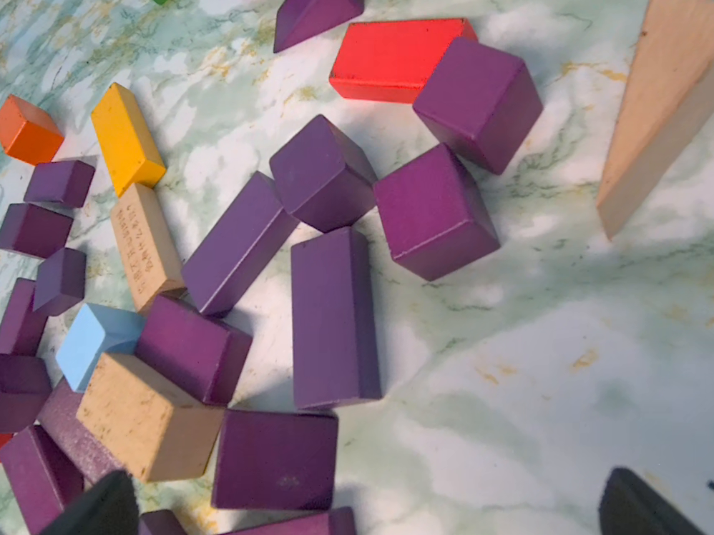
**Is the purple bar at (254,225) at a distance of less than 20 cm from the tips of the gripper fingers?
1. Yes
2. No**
1

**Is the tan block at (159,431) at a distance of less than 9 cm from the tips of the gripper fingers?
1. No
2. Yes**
1

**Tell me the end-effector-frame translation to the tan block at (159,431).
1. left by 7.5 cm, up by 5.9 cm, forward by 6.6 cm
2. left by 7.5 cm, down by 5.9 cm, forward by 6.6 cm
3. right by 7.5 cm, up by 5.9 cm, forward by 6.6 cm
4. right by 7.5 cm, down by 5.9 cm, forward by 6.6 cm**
2

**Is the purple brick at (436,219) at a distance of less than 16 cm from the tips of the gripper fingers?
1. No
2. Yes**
2

